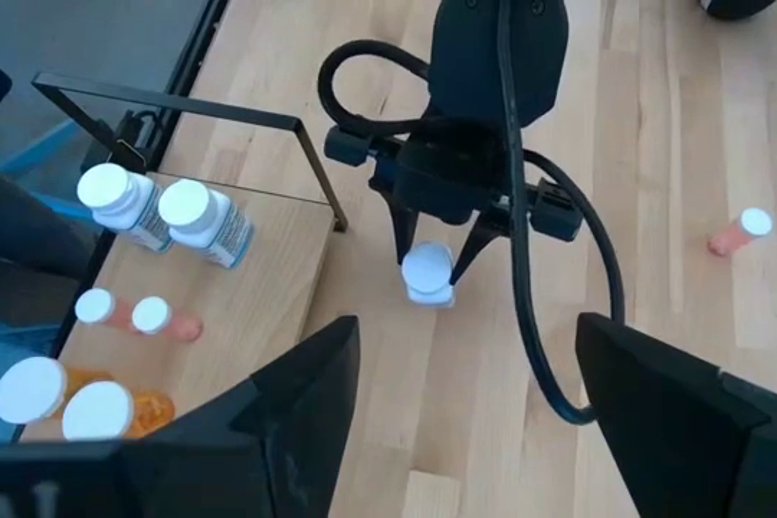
> If someone said the camera shows the broad white cap at (x=33, y=382) on the gripper's right, would you disagree or agree?
Disagree
> Suppose the image were accidentally flipped left-to-right. On which side of centre would the broad white cap at (x=33, y=382) then be, left or right?
Right
> Sideways bump of the white-capped bottle at (x=120, y=193) with the gripper: leading edge is right or left, camera view?
Left
> Suppose the image is mirrored top-to-bottom; is the white-capped bottle at (x=120, y=193) then positioned higher in it than the broad white cap at (x=33, y=382)?
No
> Suppose the white-capped bottle at (x=120, y=193) was the goal and the gripper had been traveling to the left as the camera sees it. Has it overshot or stopped short?
Stopped short
